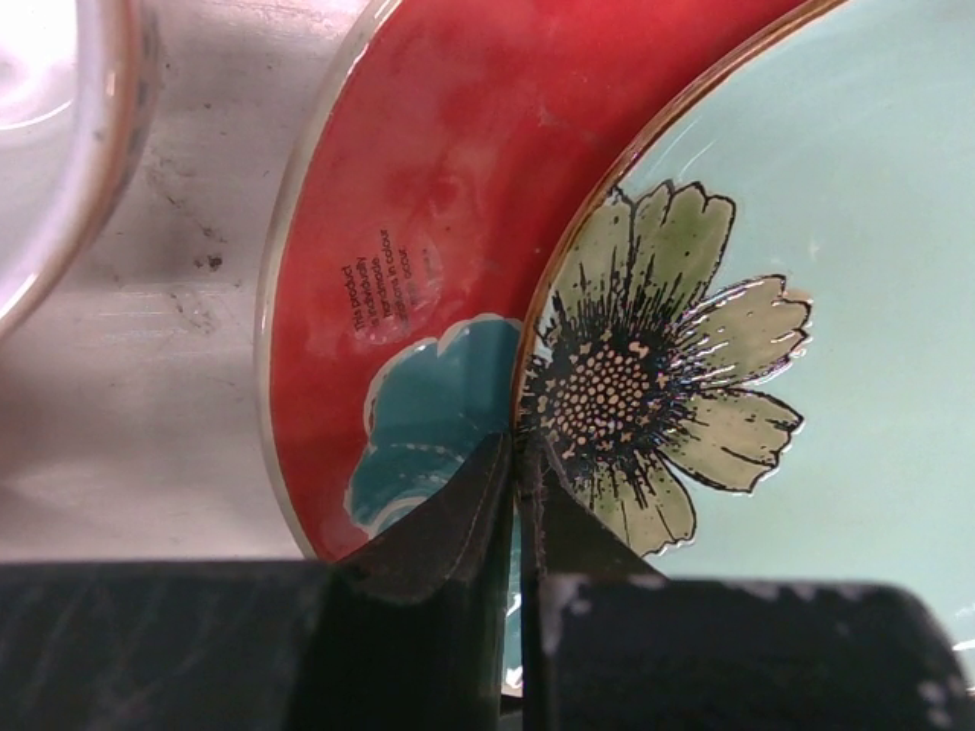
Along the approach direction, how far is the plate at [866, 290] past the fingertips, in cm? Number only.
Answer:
3.3
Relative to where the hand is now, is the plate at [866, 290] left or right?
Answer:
right
